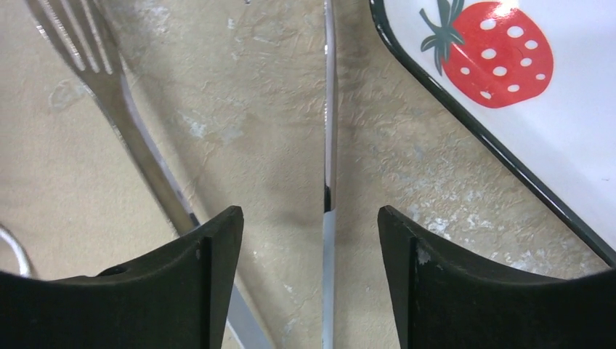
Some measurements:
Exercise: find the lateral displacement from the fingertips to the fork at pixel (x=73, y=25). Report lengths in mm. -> 130mm left.
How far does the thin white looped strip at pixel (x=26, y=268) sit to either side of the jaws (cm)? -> 18.8cm left.
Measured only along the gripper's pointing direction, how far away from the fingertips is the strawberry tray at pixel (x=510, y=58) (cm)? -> 4.8cm.
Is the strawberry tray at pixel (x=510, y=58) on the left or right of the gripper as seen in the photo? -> Right.
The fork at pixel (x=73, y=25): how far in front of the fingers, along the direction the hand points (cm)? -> 9.0cm.
